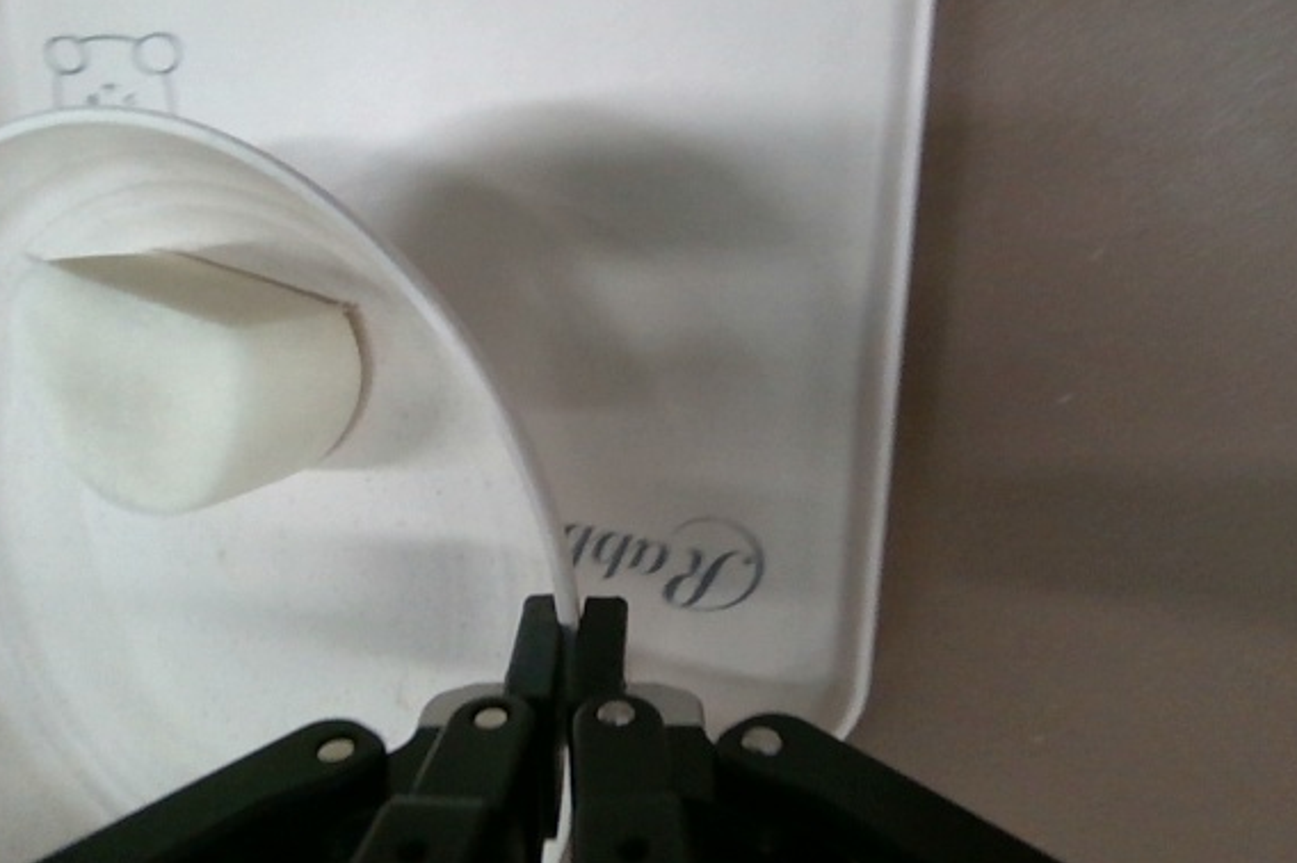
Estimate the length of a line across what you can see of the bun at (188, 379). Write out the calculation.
True size ≈ 4.9 cm
Edges: (188, 256), (188, 510)
Size in the image = 510 − 256 = 254 px
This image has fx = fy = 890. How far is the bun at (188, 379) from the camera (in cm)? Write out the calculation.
Distance = focal length × true size ÷ size in the image = 890 × 4.9 ÷ 254 = 17.2 cm
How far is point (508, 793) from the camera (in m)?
0.10
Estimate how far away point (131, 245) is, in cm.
18.2
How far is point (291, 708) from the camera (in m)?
0.20
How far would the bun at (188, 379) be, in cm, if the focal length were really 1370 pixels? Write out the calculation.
Distance = focal length × true size ÷ size in the image = 1370 × 4.9 ÷ 254 = 26.4 cm
